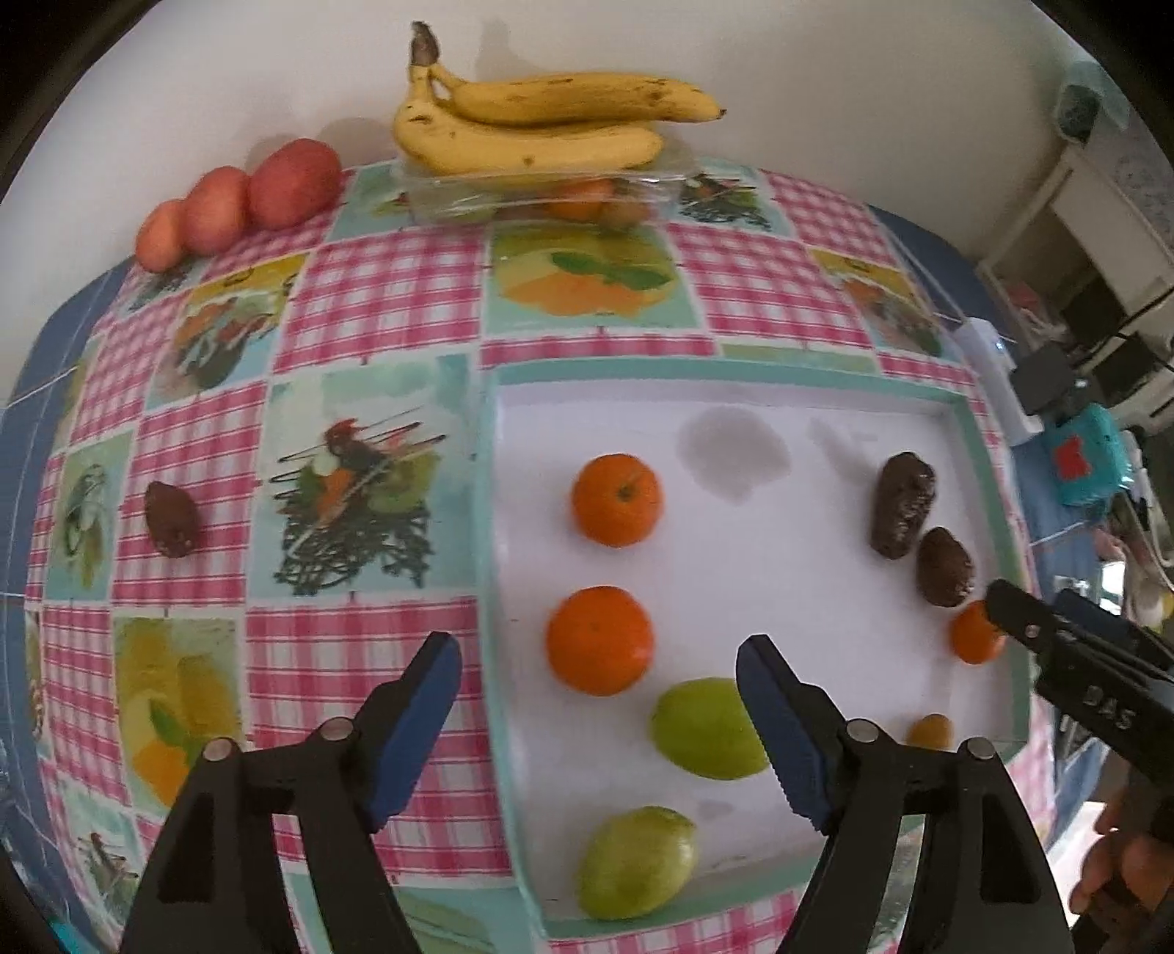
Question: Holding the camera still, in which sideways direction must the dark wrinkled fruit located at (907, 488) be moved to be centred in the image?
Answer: left

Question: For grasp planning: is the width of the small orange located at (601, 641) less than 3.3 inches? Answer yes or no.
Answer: yes

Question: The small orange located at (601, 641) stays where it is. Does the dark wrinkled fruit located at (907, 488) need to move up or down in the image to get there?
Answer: down

